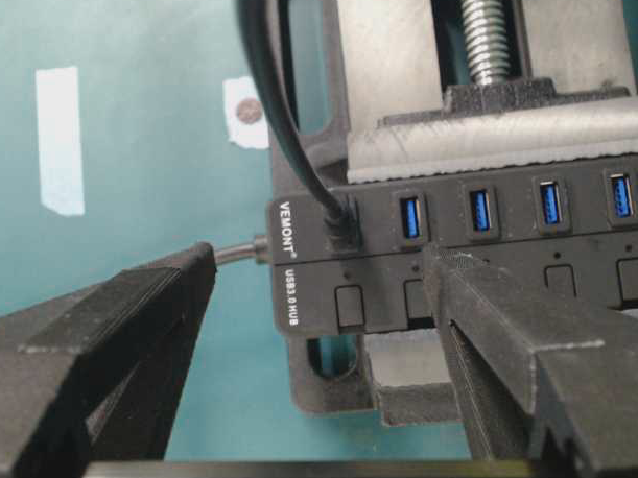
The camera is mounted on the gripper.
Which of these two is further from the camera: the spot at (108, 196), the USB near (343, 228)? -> spot at (108, 196)
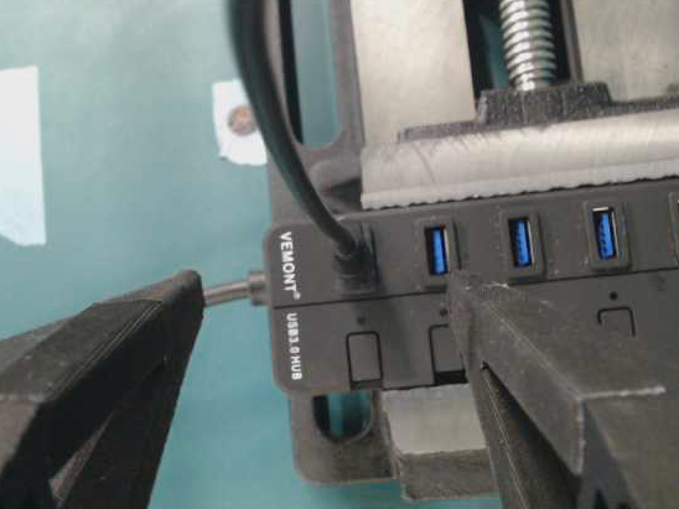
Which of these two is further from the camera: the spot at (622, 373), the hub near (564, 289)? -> hub near (564, 289)
